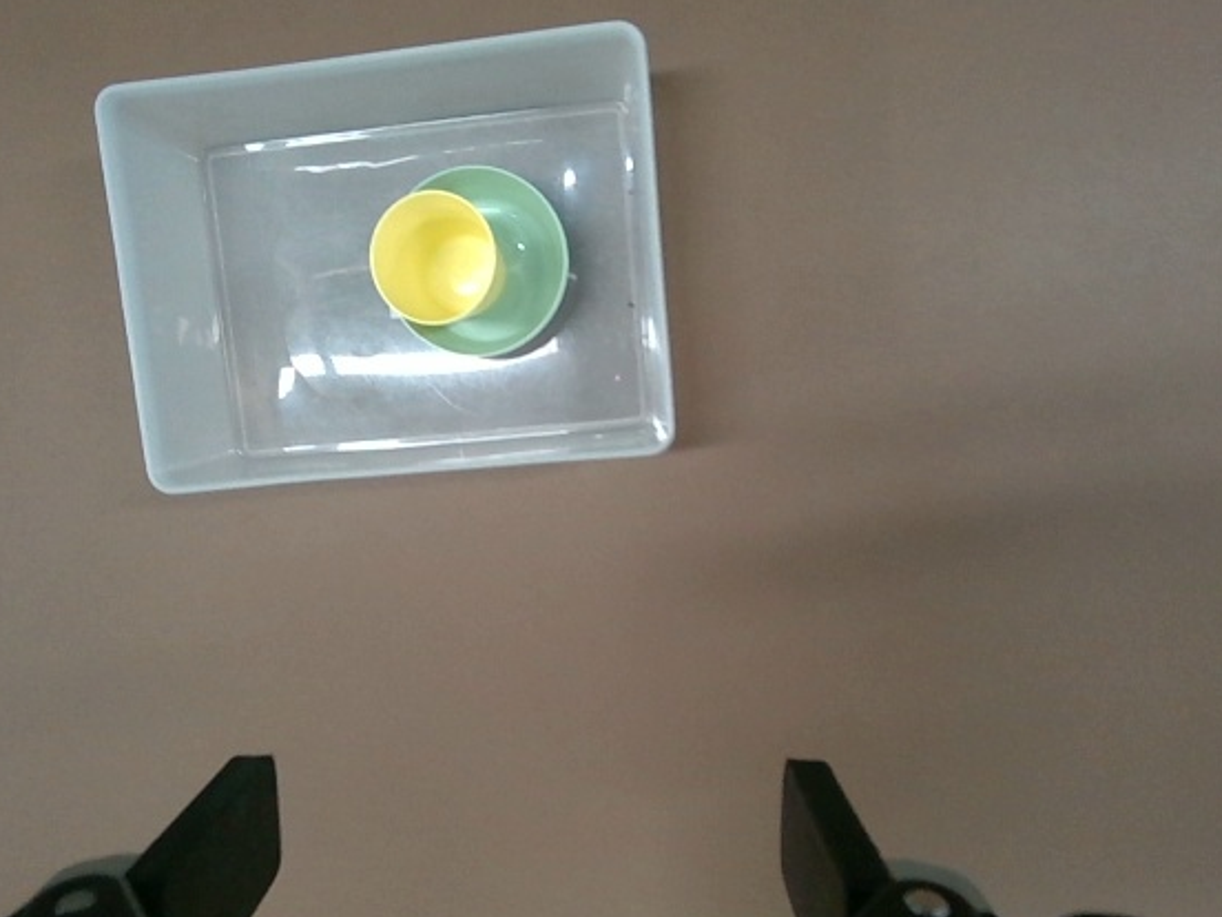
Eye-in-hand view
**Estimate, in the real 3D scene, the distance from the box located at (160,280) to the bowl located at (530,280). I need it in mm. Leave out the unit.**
236

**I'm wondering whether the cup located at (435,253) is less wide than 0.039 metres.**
nope

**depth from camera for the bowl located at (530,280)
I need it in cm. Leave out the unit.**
54.1

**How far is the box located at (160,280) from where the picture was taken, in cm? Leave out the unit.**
54.3

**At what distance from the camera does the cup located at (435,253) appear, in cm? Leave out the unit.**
51.8

